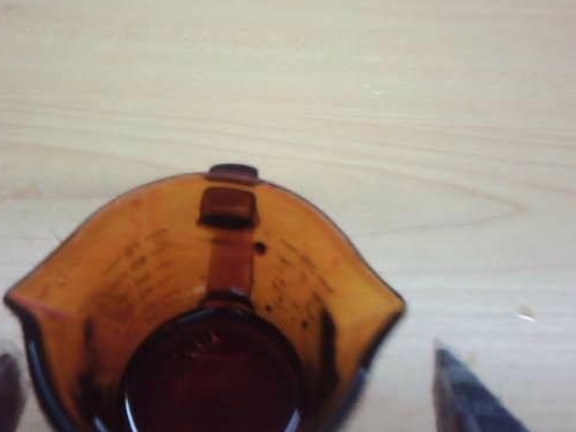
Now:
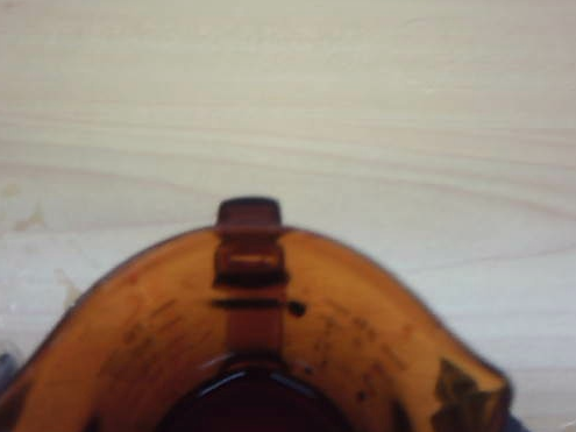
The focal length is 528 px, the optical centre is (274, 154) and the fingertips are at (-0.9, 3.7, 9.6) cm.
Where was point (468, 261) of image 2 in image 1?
[399, 229]
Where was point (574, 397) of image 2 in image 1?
[475, 335]
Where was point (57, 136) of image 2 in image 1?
[52, 121]
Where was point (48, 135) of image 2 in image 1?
[44, 120]
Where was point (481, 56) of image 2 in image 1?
[425, 65]
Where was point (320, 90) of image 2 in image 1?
[284, 88]
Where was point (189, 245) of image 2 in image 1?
[184, 183]
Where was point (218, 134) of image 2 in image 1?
[193, 123]
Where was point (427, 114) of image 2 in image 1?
[375, 111]
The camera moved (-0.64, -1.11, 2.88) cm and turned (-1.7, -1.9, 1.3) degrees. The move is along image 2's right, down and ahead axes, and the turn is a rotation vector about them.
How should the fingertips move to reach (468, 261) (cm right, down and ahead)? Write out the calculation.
Same point in image 1: (399, 229)
Lens distortion: small
With the camera's turn undone = (399, 229) rotated by (1.7, 1.9, -1.3) degrees = (419, 211)
Disparity in y = 211 - 261 = -50 px
Pixels from centre = 211 - 154 = 57 px
Depth = (focal length * move down - pixels from centre * move ahead) / disparity = (528 * (-1.11) - 57 * 2.88) / (-50) = (-586.08 - 164.16) / (-50) = -750.24 / (-50) = 15.0 cm
Right of the camera = (x - centre x) * depth / focal length = (468 - 274) * 15.0 / 528 = 5.5 cm
Down from the camera = (y - centre y) * depth / focal length = (261 - 154) * 15.0 / 528 = 3.0 cm
Offset = (right, down, depth) - fingertips = (5.5, 3.0, 15.0) - (-0.9, 3.7, 9.6) = (6.4, -0.7, 5.4) cm
Is that point where the fingertips would close? no
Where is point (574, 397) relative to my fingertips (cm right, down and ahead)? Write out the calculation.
Same point in image 1: (475, 335)
Lens distortion: small
With the camera's turn undone = (475, 335) rotated by (1.7, 1.9, -1.3) degrees = (497, 315)
Disparity in y = 315 - 397 = -82 px
Pixels from centre = 315 - 154 = 161 px
Depth = (focal length * move down - pixels from centre * move ahead) / disparity = (528 * (-1.11) - 161 * 2.88) / (-82) = (-586.08 - 463.68) / (-82) = -1049.76 / (-82) = 12.8 cm
Right of the camera = (x - centre x) * depth / focal length = (574 - 274) * 12.8 / 528 = 7.3 cm
Down from the camera = (y - centre y) * depth / focal length = (397 - 154) * 12.8 / 528 = 5.9 cm
Offset = (right, down, depth) - fingertips = (7.3, 5.9, 12.8) - (-0.9, 3.7, 9.6) = (8.2, 2.2, 3.2) cm
Is that point where the fingertips would close? no
